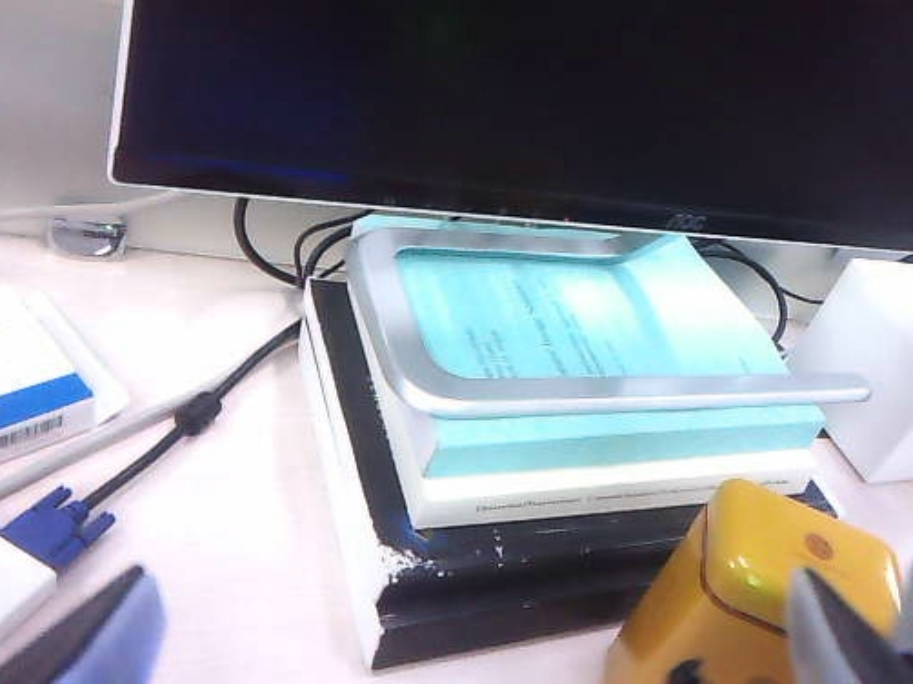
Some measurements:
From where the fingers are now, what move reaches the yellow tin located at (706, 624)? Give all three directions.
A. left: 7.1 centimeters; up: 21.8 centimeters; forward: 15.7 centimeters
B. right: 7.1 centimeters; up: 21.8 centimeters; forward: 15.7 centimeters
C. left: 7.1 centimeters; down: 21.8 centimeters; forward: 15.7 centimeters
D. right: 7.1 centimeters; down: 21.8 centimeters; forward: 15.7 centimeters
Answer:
D
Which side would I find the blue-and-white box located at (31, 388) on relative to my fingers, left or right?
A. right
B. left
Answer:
B
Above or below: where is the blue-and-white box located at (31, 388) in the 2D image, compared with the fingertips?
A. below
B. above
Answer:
B
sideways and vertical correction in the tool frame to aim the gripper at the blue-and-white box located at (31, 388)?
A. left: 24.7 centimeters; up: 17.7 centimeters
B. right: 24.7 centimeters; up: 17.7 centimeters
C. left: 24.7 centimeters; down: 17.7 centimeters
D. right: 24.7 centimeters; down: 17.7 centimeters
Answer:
C
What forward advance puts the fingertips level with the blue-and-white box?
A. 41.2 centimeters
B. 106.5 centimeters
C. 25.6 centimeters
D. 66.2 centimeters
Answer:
C
